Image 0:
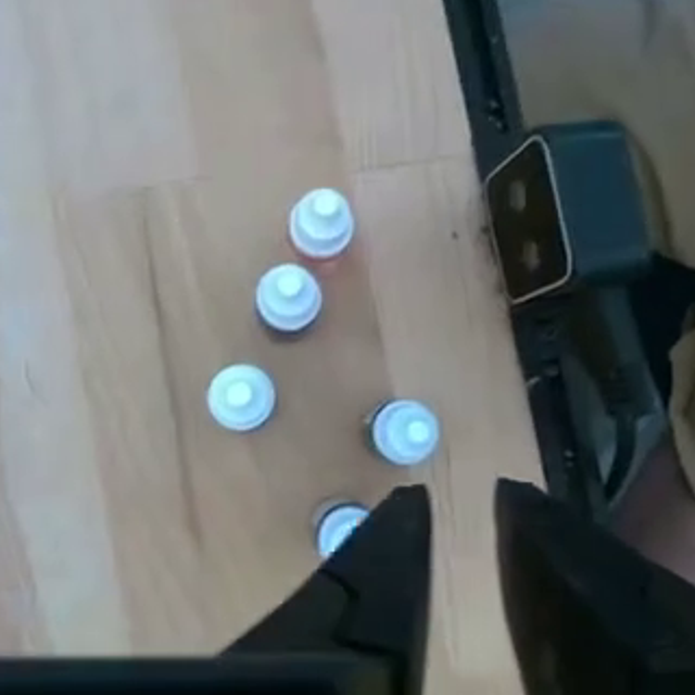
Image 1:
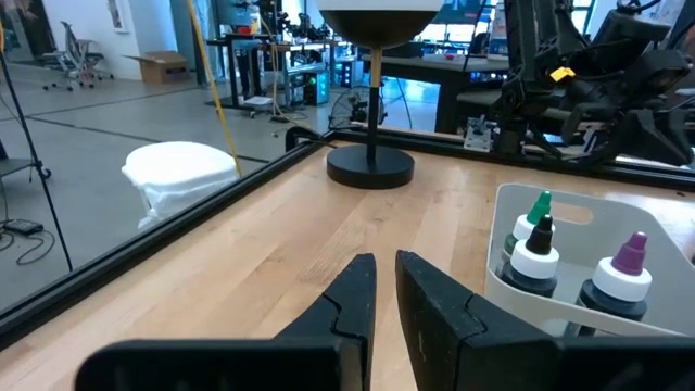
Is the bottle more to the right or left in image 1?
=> right
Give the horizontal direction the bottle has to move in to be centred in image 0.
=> right
